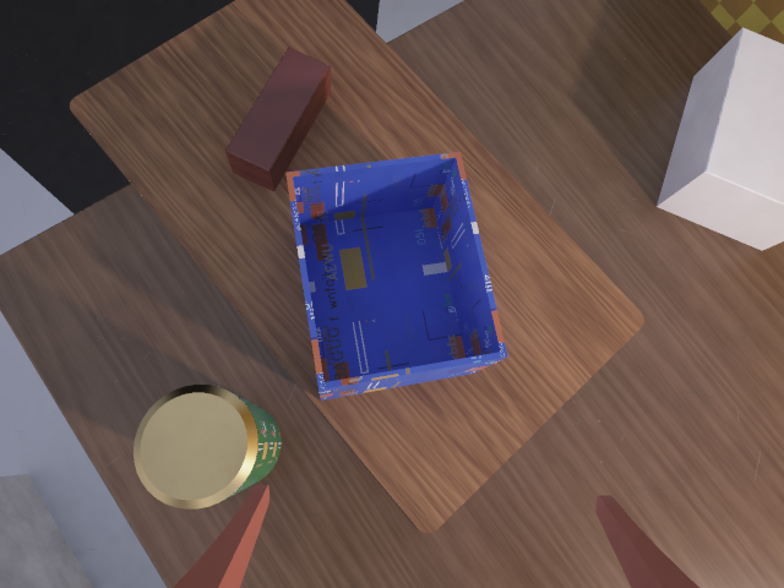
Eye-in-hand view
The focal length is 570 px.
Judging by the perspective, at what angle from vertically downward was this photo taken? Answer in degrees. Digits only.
16
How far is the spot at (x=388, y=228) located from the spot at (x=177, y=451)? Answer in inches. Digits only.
9.0
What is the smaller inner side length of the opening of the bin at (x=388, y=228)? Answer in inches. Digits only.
4.0
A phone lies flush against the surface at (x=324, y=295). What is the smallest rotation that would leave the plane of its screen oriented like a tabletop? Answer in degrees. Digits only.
0
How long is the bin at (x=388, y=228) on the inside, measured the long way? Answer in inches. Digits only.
4.8
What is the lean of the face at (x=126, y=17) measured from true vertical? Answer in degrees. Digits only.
0
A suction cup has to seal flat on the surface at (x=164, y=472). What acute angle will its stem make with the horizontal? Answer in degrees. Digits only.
90
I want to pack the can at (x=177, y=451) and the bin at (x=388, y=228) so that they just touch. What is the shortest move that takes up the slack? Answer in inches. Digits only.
1.3
